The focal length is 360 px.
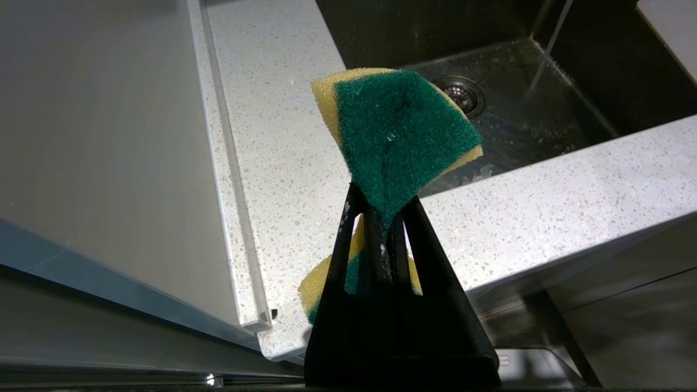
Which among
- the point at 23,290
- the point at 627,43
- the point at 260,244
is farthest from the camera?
the point at 627,43

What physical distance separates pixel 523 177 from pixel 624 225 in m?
0.105

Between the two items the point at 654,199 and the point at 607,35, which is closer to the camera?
the point at 654,199

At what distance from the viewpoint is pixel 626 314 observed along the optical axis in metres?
0.815

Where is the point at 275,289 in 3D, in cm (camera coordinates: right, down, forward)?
(-6.2, 7.5, 30.1)

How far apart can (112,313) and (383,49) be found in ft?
2.188

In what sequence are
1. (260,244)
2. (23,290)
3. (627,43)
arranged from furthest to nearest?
1. (627,43)
2. (260,244)
3. (23,290)

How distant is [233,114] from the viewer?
379 mm

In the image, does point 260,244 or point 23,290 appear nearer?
point 23,290

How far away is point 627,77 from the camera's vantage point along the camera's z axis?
0.623 metres

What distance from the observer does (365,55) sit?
2.303ft

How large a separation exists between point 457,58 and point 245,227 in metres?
0.652

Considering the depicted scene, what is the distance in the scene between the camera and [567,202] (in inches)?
13.96

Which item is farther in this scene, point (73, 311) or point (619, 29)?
point (619, 29)

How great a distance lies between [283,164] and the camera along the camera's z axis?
35.3 cm

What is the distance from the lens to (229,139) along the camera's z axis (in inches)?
14.05

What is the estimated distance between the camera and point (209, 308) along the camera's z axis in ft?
0.674

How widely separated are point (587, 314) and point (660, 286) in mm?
268

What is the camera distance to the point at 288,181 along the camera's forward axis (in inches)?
13.54

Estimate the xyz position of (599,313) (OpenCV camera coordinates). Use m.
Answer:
(0.636, 0.288, 0.895)

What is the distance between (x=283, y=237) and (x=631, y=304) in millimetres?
864

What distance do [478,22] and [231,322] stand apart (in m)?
0.731

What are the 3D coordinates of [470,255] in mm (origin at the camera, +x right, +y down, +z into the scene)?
(109, 49, 320)
